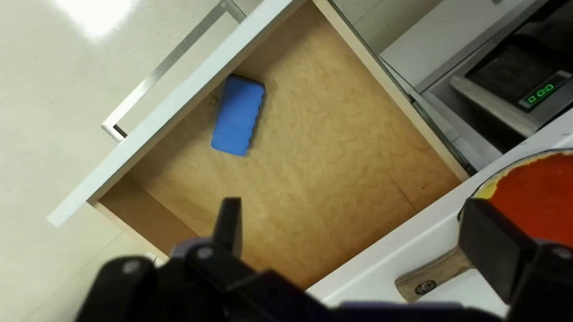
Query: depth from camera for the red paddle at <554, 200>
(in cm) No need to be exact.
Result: 42 centimeters from the camera.
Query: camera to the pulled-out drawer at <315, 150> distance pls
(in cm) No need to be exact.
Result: About 60 centimeters.
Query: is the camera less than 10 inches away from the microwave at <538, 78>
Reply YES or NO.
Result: NO.
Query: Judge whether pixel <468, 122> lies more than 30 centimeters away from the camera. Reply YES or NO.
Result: YES.
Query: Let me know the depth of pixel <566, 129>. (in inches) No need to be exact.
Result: Estimated at 17 inches.
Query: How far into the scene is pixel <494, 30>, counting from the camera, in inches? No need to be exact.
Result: Roughly 30 inches from the viewpoint.
